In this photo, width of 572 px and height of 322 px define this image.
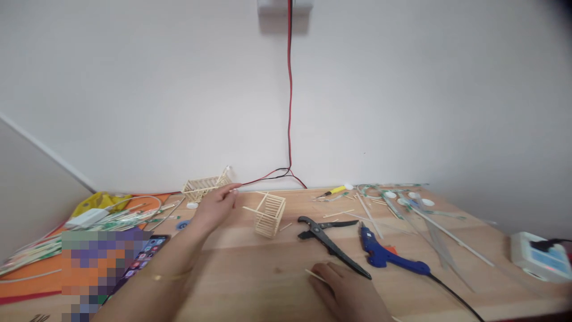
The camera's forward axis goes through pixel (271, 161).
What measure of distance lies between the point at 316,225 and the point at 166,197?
1.668 ft

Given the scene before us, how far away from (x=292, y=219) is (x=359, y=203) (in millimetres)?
244

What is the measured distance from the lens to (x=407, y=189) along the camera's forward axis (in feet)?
1.727

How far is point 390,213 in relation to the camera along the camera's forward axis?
0.437m

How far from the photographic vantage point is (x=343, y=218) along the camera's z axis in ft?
1.373

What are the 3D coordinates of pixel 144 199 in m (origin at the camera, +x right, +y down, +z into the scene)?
(-0.431, 0.172, 0.479)

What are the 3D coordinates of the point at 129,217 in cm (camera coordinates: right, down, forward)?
(-40.7, 21.6, 40.6)

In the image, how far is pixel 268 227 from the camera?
13.09 inches

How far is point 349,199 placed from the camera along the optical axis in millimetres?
494

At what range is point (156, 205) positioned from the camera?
46.0 centimetres

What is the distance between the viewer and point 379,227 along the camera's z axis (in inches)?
15.50

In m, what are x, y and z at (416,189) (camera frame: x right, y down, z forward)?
(0.547, 0.142, 0.533)

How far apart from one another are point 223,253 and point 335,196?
40.0cm

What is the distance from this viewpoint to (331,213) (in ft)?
1.443

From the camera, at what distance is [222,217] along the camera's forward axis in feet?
0.835

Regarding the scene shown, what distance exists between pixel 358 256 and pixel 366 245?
38 mm

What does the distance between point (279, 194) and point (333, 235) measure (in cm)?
22.3
